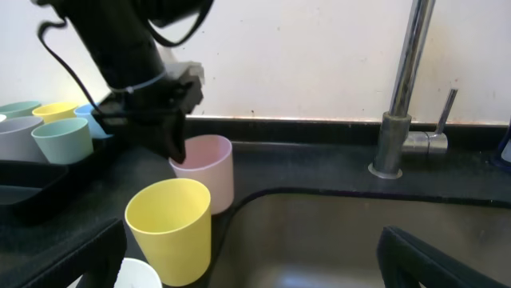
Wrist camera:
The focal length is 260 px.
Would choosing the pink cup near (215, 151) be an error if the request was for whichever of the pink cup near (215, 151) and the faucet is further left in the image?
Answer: no
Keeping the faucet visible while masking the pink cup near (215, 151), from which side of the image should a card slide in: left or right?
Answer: left
